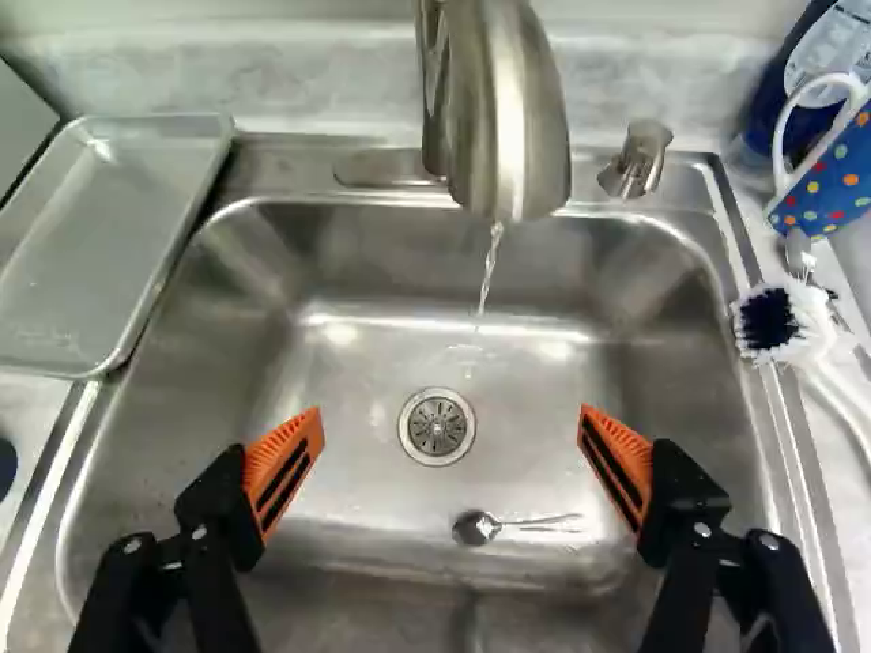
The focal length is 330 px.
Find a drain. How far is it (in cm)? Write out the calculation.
Location: (436, 426)
Edge pixels: (401, 409), (472, 445)
Apparent span = √((472 - 401)² + (445 - 409)²) = 80 px
Actual span ≈ 11.5 cm
Depth = focal length × actual span / apparent span = 330 × 11.5 / 80 = 47.4 cm
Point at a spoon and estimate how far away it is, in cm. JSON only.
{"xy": [477, 528], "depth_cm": 42.7}
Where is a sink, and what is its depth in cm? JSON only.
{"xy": [342, 388], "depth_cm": 49.2}
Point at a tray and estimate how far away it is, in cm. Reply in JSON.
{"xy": [102, 245], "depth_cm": 34.0}
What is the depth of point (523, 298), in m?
0.468
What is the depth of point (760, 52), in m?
0.306
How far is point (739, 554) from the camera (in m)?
0.100
